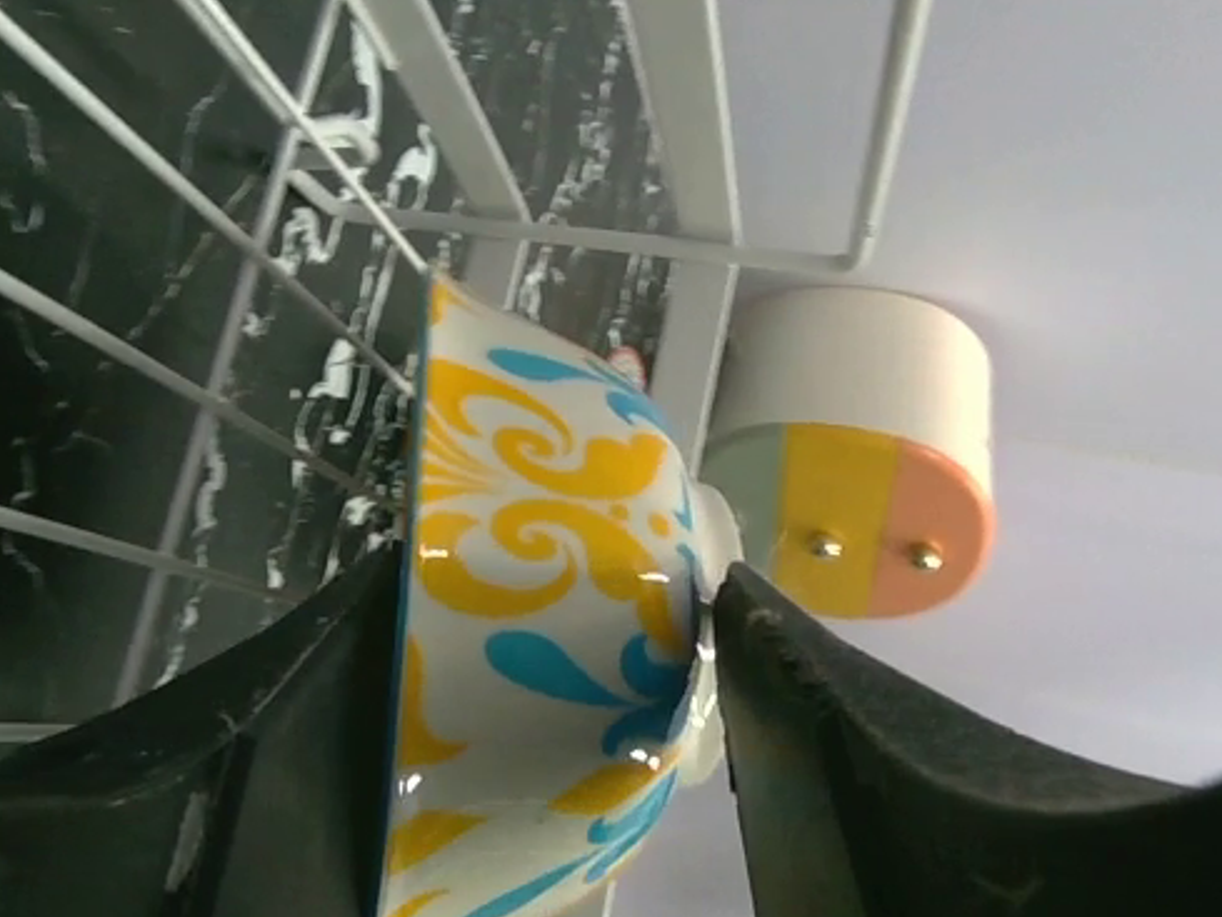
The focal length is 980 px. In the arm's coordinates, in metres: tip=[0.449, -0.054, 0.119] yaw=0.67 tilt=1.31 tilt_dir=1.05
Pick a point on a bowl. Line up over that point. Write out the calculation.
Bowl: pixel (568, 555)
Going straight down, the gripper lands at: (10, 477)
Error right in the picture: about -0.021 m (as if seen from straight overhead; perspective puts the point's pixel right of the landing spot)
Error up in the picture: about 0.019 m (as if seen from straight overhead; perspective puts the point's pixel below the landing spot)
Picture right, in the arm's axes = (cos(yaw), sin(yaw)) = (cos(0.67), sin(0.67)) = (0.784, 0.621)
Picture up, in the arm's axes = (-sin(yaw), cos(yaw)) = (-0.621, 0.784)
Move = error right * picture right + error up * picture up = -0.021 * (0.784, 0.621) + 0.019 * (-0.621, 0.784) = (-0.028, 0.002) m
Target = tip + move = (0.449, -0.054) + (-0.028, 0.002) = (0.421, -0.052) m
Length of the move = sqrt((-0.028)^2 + 0.002^2) = 0.028 m
Already lined up (within 0.02 m)? 0.028 >= 0.02, so no
